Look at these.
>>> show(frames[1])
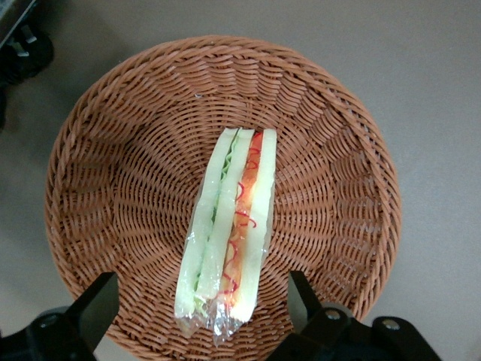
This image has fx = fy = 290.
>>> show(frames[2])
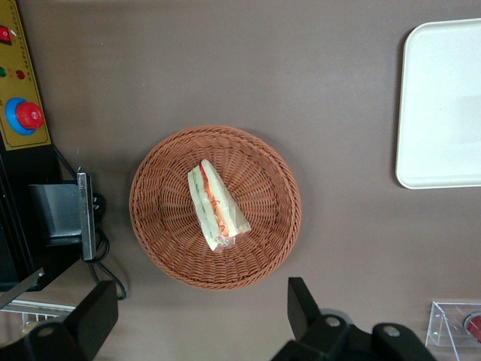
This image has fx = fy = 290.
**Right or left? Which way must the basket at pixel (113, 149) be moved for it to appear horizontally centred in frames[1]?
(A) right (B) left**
(A) right

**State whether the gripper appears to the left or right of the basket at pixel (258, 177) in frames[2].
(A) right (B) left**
(B) left

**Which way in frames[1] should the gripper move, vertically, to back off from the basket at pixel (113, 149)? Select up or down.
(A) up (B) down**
(B) down

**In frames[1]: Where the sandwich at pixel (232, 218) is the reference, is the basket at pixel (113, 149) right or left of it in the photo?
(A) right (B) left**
(B) left

